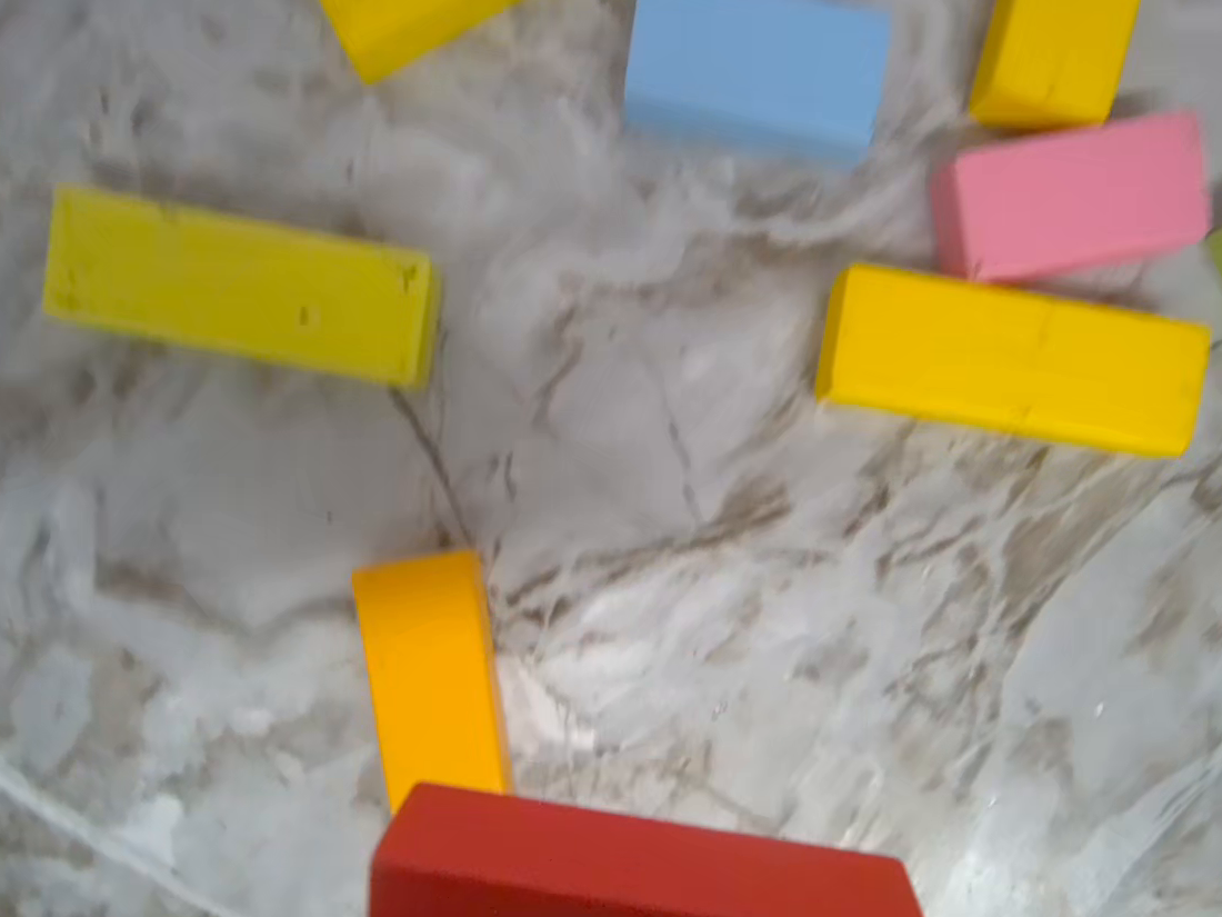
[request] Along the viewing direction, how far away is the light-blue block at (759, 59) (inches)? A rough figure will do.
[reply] I'd estimate 7 in.
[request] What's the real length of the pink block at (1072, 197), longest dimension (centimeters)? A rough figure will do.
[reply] Around 7 cm long.
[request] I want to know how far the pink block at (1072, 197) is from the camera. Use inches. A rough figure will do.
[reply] It's 7 in away.
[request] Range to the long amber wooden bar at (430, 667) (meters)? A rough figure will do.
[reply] I'd estimate 0.19 m.
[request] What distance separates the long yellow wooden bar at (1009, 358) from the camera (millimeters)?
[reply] Looks like 187 mm.
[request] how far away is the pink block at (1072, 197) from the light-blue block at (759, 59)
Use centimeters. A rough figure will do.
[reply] ~8 cm
